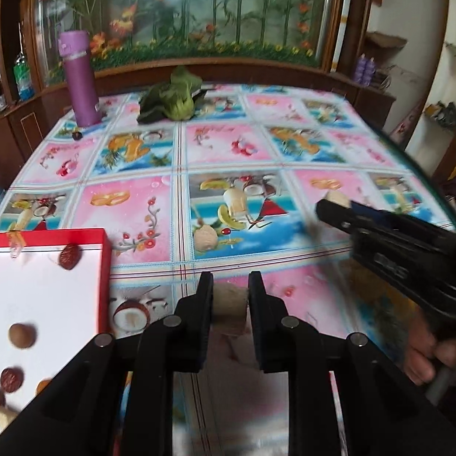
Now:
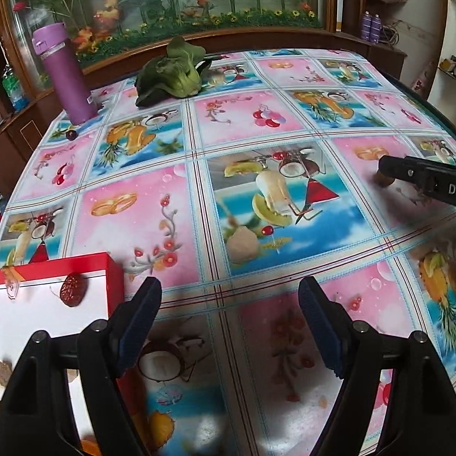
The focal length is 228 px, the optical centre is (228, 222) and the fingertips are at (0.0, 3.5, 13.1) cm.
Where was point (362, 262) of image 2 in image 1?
[299, 262]
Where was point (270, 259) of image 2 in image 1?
[225, 251]
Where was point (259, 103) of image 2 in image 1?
[239, 134]
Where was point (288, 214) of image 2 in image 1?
[244, 221]
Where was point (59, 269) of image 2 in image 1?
[61, 239]
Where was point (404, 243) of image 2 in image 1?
[339, 254]
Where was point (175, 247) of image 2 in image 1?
[154, 235]
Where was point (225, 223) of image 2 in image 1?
[195, 222]
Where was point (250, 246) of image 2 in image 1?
[210, 240]
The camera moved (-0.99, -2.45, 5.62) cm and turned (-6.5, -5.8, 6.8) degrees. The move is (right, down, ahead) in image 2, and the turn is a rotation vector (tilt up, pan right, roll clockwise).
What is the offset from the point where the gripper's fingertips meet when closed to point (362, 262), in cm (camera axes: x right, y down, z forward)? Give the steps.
Same point in image 1: (299, 262)
Lens distortion: too large to triangulate
Estimated depth ≈ 15.1 cm
Right of the camera ≈ 10.3 cm
Down from the camera ≈ 3.1 cm
Offset = (right, down, depth) − fingertips = (10.3, 3.1, 15.1) − (0.0, 3.5, 13.1) = (10.3, -0.4, 2.0) cm
Is that point where the fingertips would close? no
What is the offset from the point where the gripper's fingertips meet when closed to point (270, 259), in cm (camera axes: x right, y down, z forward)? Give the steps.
Same point in image 1: (225, 251)
Lens distortion: small
With the camera's turn undone = (225, 251) rotated by (6.5, 5.8, -6.8) degrees = (250, 224)
Parallax in y = 224 − 259 = -35 px
Pixels from centre = 224 − 222 = 2 px
Depth = (focal length × move down − pixels from centre × move ahead) ÷ parallax = (228 × (-2.45) − 2 × 5.62) ÷ (-35) = (-558.6 − 11.24) ÷ (-35) = -569.84 ÷ (-35) = 16.3 cm
Right of the camera = (x − centre x) × depth ÷ focal length = (270 − 228) × 16.3 ÷ 228 = 3.0 cm
Down from the camera = (y − centre y) × depth ÷ focal length = (259 − 222) × 16.3 ÷ 228 = 2.6 cm
Offset = (right, down, depth) − fingertips = (3.0, 2.6, 16.3) − (0.0, 3.5, 13.1) = (3.0, -0.9, 3.2) cm
Is that point where the fingertips would close? no
